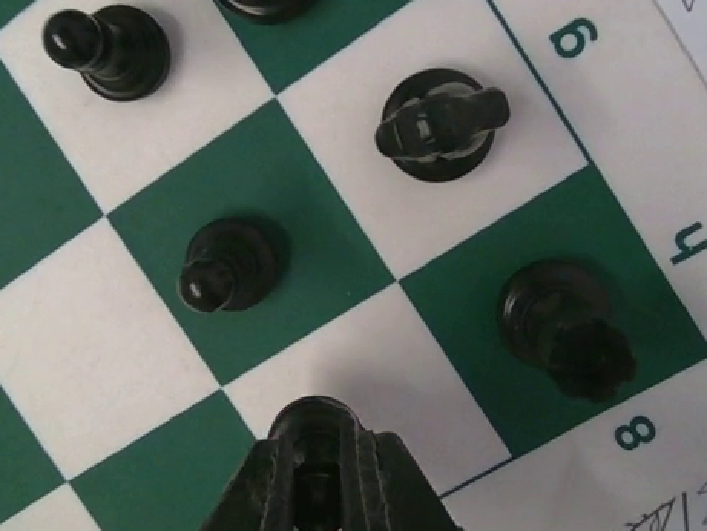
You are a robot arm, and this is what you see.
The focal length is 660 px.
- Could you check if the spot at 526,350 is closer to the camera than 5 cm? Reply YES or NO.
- NO
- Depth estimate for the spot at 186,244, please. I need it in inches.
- The camera is separated from the spot at 186,244 by 4.5 in.
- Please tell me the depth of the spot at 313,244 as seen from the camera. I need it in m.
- The z-distance from the camera to the spot at 313,244 is 0.113 m.
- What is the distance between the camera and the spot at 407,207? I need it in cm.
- The distance between the lens and the spot at 407,207 is 11.1 cm.
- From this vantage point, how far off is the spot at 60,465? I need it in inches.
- The spot at 60,465 sits 4.9 in from the camera.
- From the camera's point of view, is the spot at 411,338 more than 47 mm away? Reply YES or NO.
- YES
